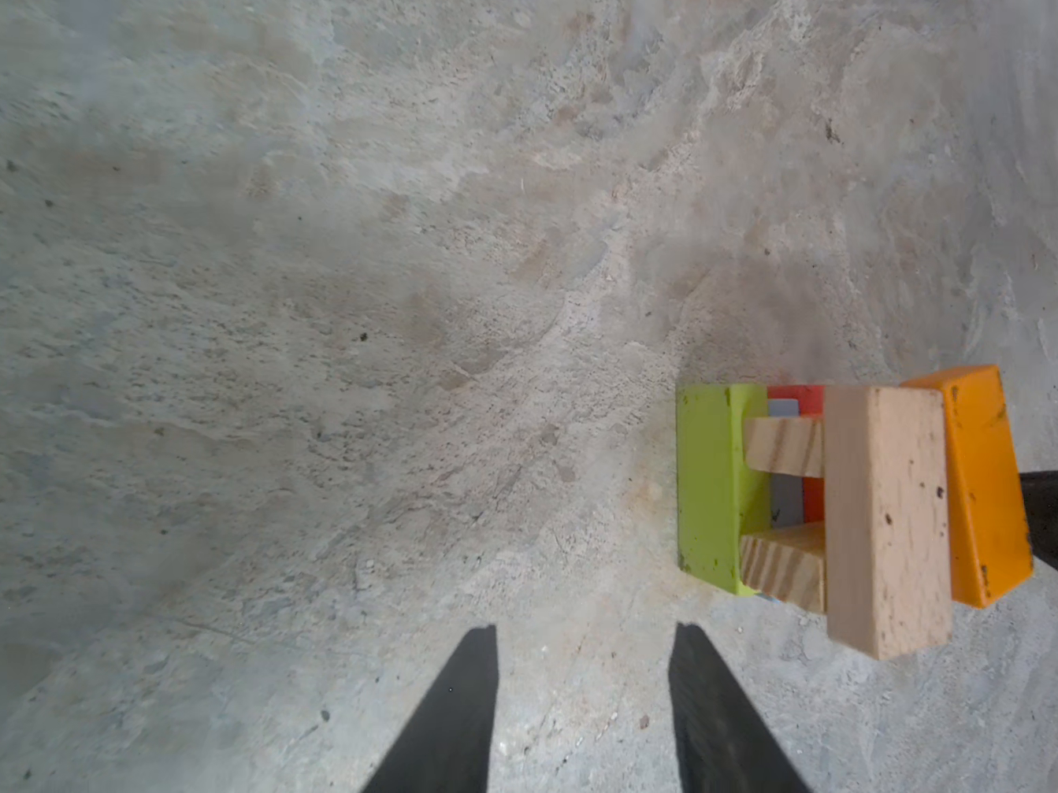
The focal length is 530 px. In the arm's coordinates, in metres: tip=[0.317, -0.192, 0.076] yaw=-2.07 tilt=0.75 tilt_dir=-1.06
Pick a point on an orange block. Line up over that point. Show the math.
Orange block: pixel (987, 512)
Going straight down, the gripper lands at: (475, 570)
Offset right in the image ≈ 0.121 m
Offset up in the image ≈ 0.016 m
Image right, in the arm's axes = (cos(yaw), sin(yaw)) = (cos(-2.07), sin(-2.07)) = (-0.479, -0.878)
Image up, in the arm's axes = (-sin(yaw), cos(yaw)) = (0.878, -0.479)
Move = offset right * image right + offset up * image up = 0.121 * (-0.479, -0.878) + 0.016 * (0.878, -0.479) = (-0.044, -0.114) m
Target = tip + move = (0.317, -0.192) + (-0.044, -0.114) = (0.273, -0.306) m
Length of the move = sqrt((-0.044)^2 + (-0.114)^2) = 0.122 m
Lined up before moving (within 0.02 m)? 0.122 >= 0.02, so no
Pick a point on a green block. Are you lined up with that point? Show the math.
Green block: pixel (719, 489)
Going straight down, the gripper lands at: (475, 570)
Offset right in the image ≈ 0.071 m
Offset up in the image ≈ 0.020 m
Image right, in the arm's axes = (cos(yaw), sin(yaw)) = (cos(-2.07), sin(-2.07)) = (-0.479, -0.878)
Image up, in the arm's axes = (-sin(yaw), cos(yaw)) = (0.878, -0.479)
Move = offset right * image right + offset up * image up = 0.071 * (-0.479, -0.878) + 0.020 * (0.878, -0.479) = (-0.016, -0.072) m
Target = tip + move = (0.317, -0.192) + (-0.016, -0.072) = (0.301, -0.264) m
Length of the move = sqrt((-0.016)^2 + (-0.072)^2) = 0.074 m
Lined up (within 0.02 m)? 0.074 >= 0.02, so no
